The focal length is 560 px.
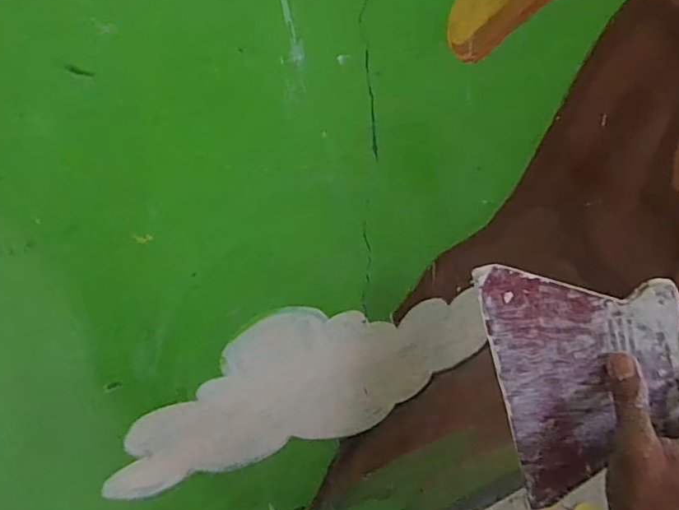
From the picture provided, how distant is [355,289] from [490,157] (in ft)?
0.52

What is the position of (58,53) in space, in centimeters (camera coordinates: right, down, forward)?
(-14.1, -10.1, 29.0)

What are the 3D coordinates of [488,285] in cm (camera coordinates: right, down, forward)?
(10.7, 2.2, 40.0)

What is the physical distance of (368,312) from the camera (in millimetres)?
515

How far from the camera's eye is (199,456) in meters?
0.54

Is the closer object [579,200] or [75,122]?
[75,122]

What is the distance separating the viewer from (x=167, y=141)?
34.2 centimetres

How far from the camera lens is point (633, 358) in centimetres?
39.3

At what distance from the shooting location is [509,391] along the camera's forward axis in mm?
428

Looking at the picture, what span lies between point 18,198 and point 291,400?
316 mm

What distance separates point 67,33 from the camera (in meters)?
0.29

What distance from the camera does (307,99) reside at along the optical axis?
360mm

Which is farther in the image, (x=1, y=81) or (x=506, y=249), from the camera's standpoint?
(x=506, y=249)

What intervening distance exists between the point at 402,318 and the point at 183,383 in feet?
0.67

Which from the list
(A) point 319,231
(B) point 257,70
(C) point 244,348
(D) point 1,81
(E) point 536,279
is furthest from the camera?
(C) point 244,348

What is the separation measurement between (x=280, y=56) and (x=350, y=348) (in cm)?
29.4

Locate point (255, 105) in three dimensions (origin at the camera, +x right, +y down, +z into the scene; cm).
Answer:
(-5.1, -9.1, 35.0)

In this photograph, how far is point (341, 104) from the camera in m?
0.37

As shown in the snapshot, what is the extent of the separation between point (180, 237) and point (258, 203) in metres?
0.06

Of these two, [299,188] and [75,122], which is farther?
[299,188]

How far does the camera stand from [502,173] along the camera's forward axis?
471 mm

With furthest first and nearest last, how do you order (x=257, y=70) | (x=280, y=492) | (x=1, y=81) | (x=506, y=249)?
1. (x=280, y=492)
2. (x=506, y=249)
3. (x=257, y=70)
4. (x=1, y=81)

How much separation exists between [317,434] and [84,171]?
1.277ft
